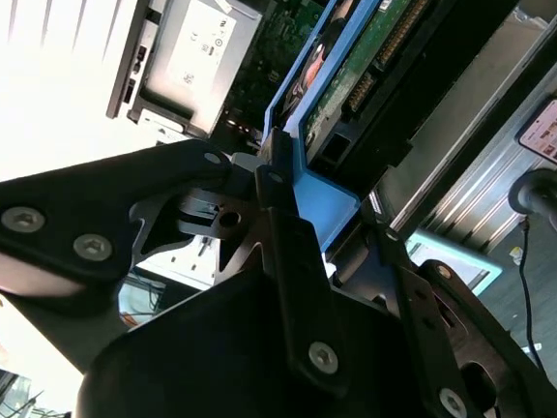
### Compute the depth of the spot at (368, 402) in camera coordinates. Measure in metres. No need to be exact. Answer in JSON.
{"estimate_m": 0.07}

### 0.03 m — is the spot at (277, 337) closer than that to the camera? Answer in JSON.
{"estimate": false}

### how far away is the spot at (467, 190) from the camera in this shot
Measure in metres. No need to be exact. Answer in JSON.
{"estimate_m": 0.60}

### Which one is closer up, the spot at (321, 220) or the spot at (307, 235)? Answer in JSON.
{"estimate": "spot at (307, 235)"}

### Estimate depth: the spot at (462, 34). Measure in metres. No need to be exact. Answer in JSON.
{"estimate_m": 0.11}

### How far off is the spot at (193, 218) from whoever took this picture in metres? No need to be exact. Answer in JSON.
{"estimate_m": 0.11}

